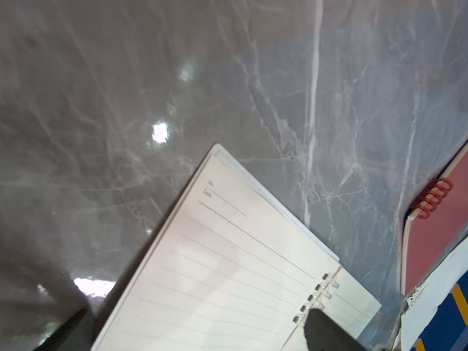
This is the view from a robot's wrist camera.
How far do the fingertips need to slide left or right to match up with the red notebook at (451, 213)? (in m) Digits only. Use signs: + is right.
0.334
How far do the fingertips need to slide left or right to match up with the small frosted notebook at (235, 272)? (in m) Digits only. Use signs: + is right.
0.020
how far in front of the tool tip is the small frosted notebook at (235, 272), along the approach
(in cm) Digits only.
3.5
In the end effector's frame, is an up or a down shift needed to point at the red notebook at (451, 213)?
down
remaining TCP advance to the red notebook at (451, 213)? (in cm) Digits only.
19.1
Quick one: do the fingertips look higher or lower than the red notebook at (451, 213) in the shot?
lower
